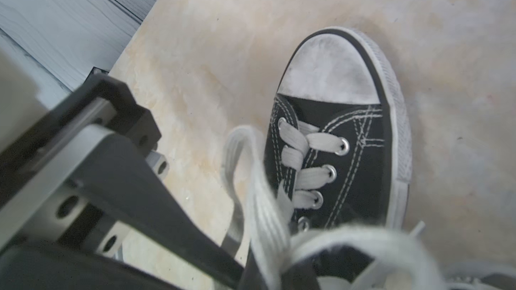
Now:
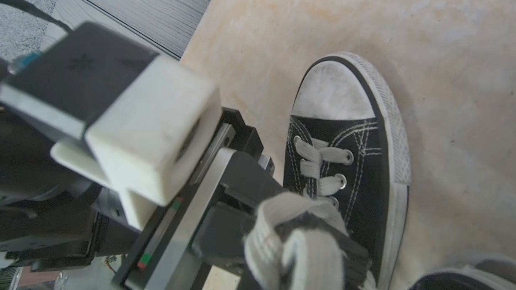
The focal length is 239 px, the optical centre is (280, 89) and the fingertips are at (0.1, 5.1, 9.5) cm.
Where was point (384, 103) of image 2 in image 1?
[390, 88]
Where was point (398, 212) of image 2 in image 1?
[397, 214]
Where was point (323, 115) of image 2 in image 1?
[318, 96]
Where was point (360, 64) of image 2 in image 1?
[366, 41]
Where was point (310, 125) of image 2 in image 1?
[299, 106]
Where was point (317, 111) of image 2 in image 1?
[311, 91]
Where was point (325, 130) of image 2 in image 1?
[318, 114]
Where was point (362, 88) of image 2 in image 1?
[367, 69]
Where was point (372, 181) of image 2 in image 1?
[369, 177]
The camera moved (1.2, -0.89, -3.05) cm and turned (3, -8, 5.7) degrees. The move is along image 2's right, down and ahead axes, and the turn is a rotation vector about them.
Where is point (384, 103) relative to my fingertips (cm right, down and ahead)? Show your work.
In image 1: (390, 88)
Lens distortion: small
Corrected for the turn = (390, 88) rotated by (-3, 8, -5.7) degrees = (433, 87)
Disparity in x = 433 - 384 = 49 px
Pixels from centre = 433 - 280 = 153 px
Depth = (focal length × move right - pixels from centre × move ahead) / disparity = (239 × 1.2 - 153 × (-3.05)) / 49 = (286.8 - (-466.65)) / 49 = 753.45 / 49 = 15.4 cm
Right of the camera = (x - centre x) × depth / focal length = (384 - 280) × 15.4 / 239 = 6.7 cm
Down from the camera = (y - centre y) × depth / focal length = (103 - 89) × 15.4 / 239 = 0.9 cm
Offset = (right, down, depth) - fingertips = (6.7, 0.9, 15.4) - (0.1, 5.1, 9.5) = (6.6, -4.2, 5.9) cm
Between the fingers? no
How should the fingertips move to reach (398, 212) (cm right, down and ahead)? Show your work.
In image 1: (397, 214)
Lens distortion: small
Corrected for the turn = (397, 214) rotated by (-3, 8, -5.7) degrees = (461, 227)
Disparity in x = 461 - 398 = 63 px
Pixels from centre = 461 - 280 = 181 px
Depth = (focal length × move right - pixels from centre × move ahead) / disparity = (239 × 1.2 - 181 × (-3.05)) / 63 = (286.8 - (-552.05)) / 63 = 838.85 / 63 = 13.3 cm
Right of the camera ≈ 6.6 cm
Down from the camera ≈ 6.4 cm
Offset = (right, down, depth) - fingertips = (6.6, 6.4, 13.3) - (0.1, 5.1, 9.5) = (6.5, 1.3, 3.8) cm
Between the fingers? no
